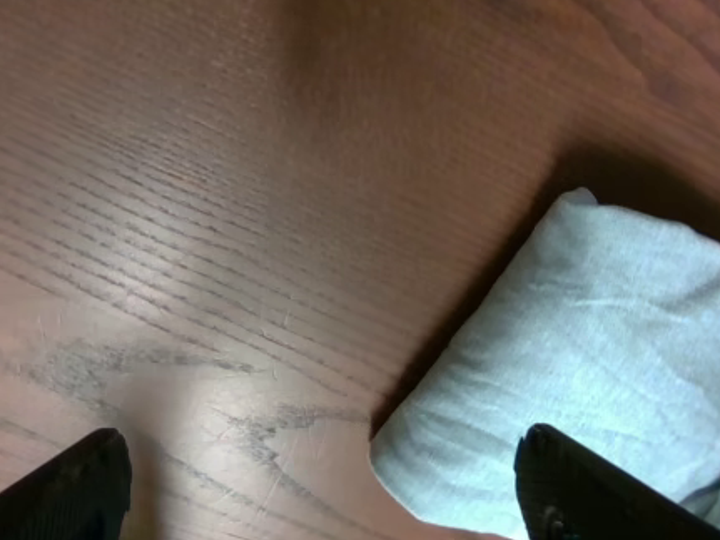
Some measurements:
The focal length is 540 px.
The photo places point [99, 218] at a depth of 21.8 cm.
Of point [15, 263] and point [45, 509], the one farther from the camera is point [15, 263].
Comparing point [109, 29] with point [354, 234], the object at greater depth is point [354, 234].
